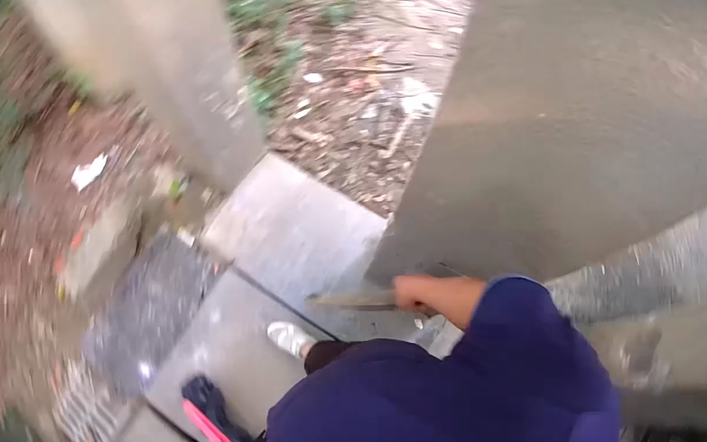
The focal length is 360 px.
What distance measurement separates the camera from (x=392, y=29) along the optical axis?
219.7 centimetres

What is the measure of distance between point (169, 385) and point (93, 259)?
605 millimetres

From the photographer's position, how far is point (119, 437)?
3.618ft

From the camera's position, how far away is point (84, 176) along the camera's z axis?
4.814ft

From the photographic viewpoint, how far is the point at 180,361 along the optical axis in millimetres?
1265

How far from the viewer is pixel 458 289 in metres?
0.604

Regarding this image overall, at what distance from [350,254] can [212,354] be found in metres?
0.689

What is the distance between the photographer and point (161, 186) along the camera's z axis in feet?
4.966

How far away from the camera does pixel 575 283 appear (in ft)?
5.174

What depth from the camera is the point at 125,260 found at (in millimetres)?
1357

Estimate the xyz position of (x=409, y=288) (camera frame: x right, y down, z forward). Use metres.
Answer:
(0.102, 0.123, 0.643)

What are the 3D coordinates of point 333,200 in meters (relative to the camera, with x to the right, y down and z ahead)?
(-0.084, -0.086, 1.523)

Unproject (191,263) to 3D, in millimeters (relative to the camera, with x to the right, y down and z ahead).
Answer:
(-691, 192, 1426)

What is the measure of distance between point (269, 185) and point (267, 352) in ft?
2.318

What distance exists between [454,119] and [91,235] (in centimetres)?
140.8

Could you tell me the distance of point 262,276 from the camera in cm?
140.0

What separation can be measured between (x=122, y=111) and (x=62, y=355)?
1.311 meters

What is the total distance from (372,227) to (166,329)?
99.4cm
